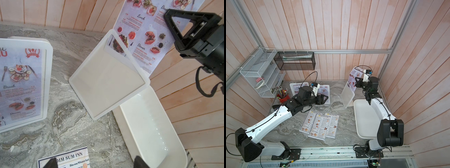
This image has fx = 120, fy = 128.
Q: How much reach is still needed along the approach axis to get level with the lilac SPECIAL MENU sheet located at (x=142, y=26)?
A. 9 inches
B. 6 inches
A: A
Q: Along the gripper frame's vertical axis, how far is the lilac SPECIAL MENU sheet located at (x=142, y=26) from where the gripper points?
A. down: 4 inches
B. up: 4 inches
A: B
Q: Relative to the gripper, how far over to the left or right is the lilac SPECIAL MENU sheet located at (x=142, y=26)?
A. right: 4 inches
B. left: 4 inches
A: A
